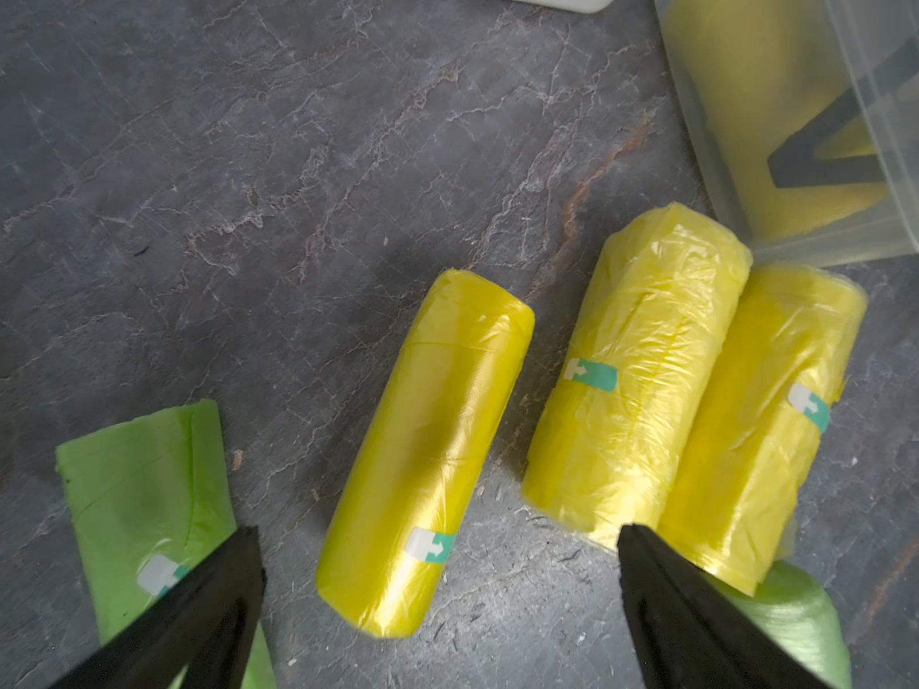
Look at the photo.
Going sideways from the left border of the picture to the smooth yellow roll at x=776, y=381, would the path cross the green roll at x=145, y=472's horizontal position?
Yes.
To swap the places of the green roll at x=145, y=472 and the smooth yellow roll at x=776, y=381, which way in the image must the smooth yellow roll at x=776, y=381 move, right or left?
Left.
